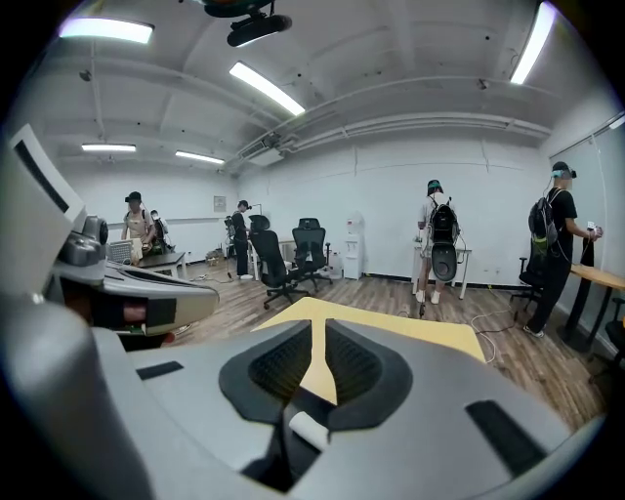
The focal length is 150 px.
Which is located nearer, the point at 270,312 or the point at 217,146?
the point at 270,312

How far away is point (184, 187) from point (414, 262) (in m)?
6.145

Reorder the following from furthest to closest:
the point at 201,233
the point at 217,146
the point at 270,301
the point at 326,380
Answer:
the point at 201,233
the point at 217,146
the point at 270,301
the point at 326,380

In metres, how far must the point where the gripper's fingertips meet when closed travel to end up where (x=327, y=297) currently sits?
2.101

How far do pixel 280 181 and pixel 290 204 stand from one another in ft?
2.550

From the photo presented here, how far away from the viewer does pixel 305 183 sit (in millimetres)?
3346

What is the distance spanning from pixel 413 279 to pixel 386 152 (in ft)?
7.849

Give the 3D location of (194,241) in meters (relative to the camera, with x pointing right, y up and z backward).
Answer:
(-3.877, 0.246, -3.946)

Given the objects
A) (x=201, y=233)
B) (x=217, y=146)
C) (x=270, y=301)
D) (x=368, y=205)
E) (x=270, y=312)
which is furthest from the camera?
(x=201, y=233)

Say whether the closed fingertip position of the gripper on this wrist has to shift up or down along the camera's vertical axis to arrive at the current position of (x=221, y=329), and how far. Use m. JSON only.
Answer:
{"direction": "down", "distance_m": 0.825}

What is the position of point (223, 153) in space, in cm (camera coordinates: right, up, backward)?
(-263.6, 270.3, -335.0)

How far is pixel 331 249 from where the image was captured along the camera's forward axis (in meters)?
3.202

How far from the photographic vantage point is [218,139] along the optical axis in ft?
9.203

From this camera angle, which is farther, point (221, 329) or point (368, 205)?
point (368, 205)

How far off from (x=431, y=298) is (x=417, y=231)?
1140 mm

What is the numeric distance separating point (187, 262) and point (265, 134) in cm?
429.2

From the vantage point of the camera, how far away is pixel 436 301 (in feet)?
5.377

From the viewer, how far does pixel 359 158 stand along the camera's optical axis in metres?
2.627

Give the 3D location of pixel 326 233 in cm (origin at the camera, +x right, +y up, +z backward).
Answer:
(22.3, 34.0, -321.5)

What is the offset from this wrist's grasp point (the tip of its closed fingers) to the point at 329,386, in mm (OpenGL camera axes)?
(32, -212, -119)

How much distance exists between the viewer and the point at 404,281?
249.2cm

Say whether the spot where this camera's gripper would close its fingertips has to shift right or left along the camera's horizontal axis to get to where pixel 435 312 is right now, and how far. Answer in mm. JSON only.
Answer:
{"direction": "right", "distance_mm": 1470}

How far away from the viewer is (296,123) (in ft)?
8.538

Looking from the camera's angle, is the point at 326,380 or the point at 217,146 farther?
the point at 217,146

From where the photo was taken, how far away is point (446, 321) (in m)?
1.261

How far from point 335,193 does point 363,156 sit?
947mm

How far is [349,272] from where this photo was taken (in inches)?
110.40
